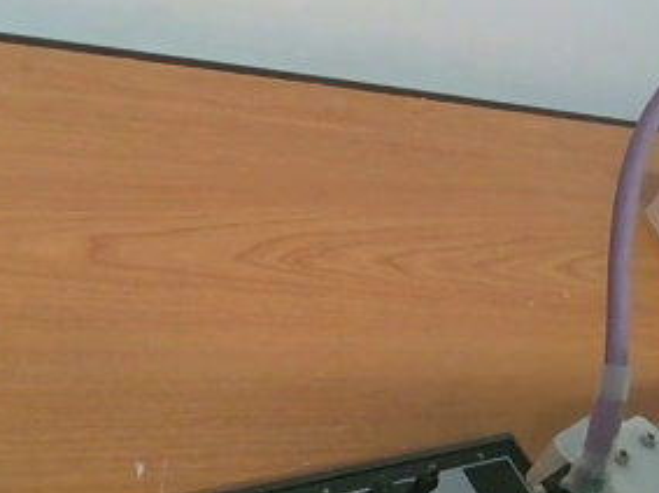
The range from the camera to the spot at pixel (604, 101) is 90 cm.
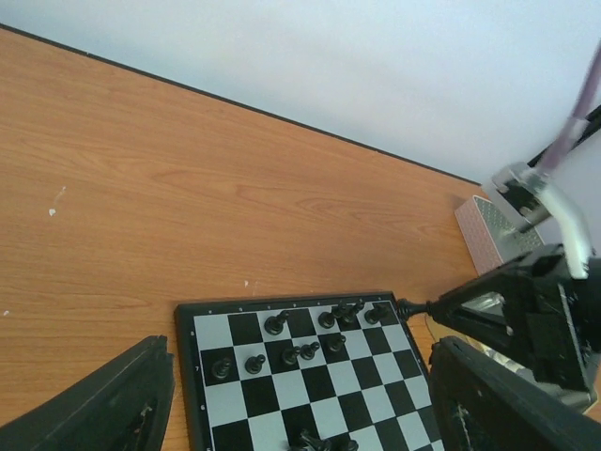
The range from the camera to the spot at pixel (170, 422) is 29 cm.
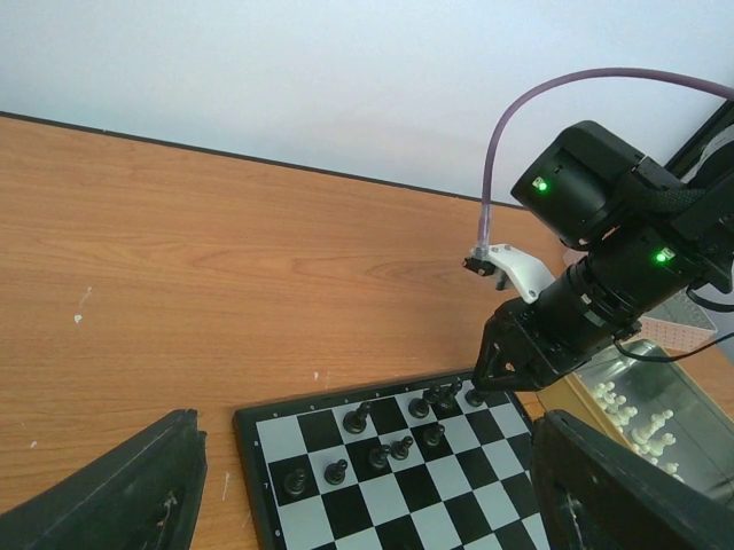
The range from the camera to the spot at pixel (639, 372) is 56 cm.
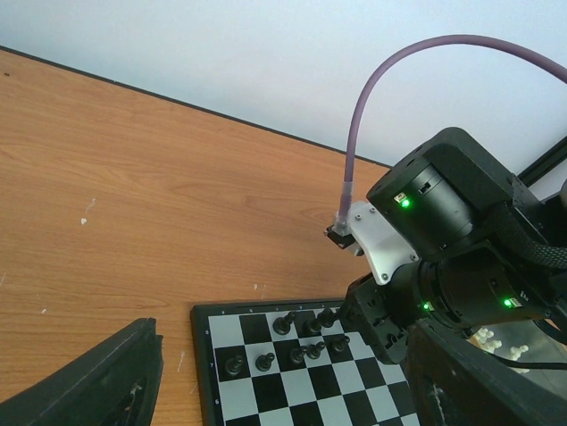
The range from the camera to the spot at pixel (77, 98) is 50 cm.
